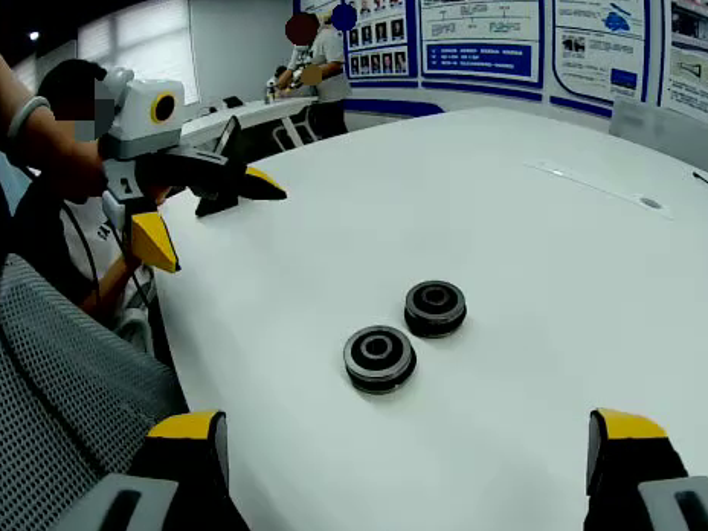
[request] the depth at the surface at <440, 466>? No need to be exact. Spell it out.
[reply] five inches
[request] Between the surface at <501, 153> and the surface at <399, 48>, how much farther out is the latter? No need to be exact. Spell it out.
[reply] eighty inches
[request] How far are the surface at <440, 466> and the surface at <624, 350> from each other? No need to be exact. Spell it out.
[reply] six inches
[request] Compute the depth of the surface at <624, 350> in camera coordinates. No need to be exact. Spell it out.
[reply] six inches
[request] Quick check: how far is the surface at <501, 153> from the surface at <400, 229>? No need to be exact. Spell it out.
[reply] fourteen inches
